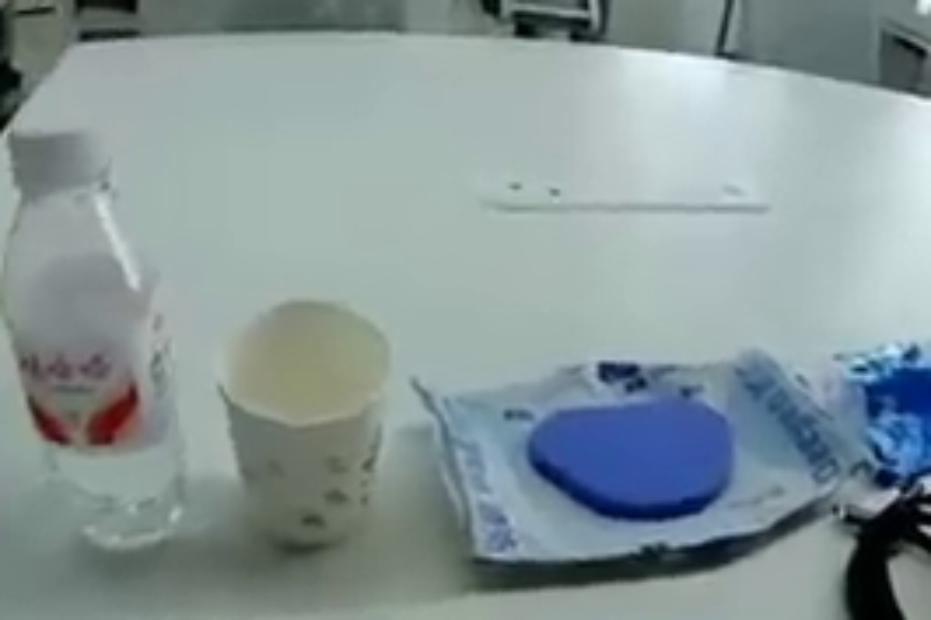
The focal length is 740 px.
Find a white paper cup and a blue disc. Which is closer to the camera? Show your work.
White paper cup: pixel (306, 366), depth ≈ 28.7 cm
Blue disc: pixel (649, 460), depth ≈ 33.4 cm
Comparison: 28.7 < 33.4
Closer to the camera: white paper cup
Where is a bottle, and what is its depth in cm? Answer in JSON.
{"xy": [82, 313], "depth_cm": 21.7}
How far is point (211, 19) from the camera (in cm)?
105.2
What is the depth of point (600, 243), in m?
0.544
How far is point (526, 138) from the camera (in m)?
0.717
